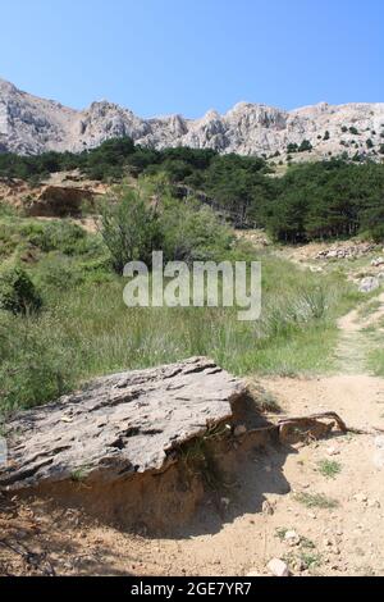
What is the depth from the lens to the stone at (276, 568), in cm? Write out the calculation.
Edges: (266, 567), (288, 567)
Actual size parallel to the image plane ≈ 11.2 cm
Size in the image = 288 − 266 = 22 px
Focal length ≈ 500 px
Distance from the camera = focal length × actual size ÷ size in the image = 500 × 11.2 ÷ 22 = 254.5 cm
